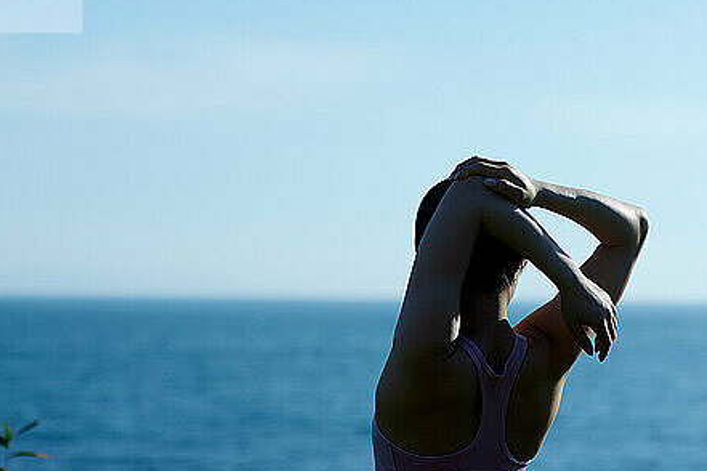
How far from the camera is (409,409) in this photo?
11.2 ft

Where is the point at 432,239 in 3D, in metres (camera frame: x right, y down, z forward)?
(0.22, 0.01, 3.37)

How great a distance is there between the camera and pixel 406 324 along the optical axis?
3357mm

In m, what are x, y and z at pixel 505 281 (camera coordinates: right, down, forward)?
(0.46, 0.14, 3.62)

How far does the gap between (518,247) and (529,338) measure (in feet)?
1.46

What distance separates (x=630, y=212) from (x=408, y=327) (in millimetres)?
890

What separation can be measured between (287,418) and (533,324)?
223 feet

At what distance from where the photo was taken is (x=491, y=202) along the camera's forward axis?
334 centimetres

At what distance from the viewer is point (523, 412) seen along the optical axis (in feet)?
11.9

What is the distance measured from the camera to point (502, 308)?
3.63 meters

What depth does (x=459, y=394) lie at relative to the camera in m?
3.45

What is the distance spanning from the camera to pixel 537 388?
363cm

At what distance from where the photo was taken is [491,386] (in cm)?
351

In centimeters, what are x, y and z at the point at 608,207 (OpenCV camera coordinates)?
(78, -9, 366)

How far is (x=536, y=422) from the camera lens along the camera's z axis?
3674mm

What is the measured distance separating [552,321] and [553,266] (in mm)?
465

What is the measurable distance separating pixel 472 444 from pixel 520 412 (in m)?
0.19

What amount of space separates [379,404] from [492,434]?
353 millimetres
